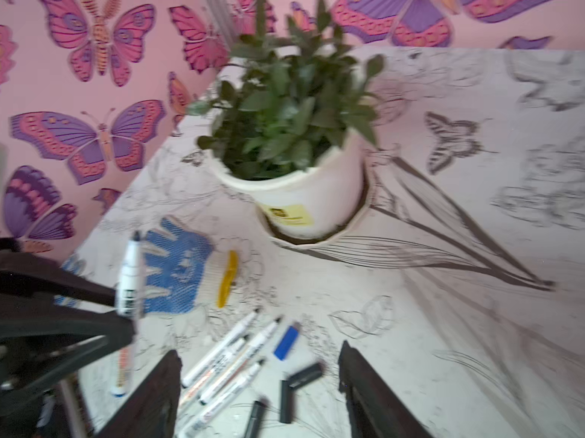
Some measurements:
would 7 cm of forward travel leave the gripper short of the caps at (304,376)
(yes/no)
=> yes
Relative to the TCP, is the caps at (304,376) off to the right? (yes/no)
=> yes
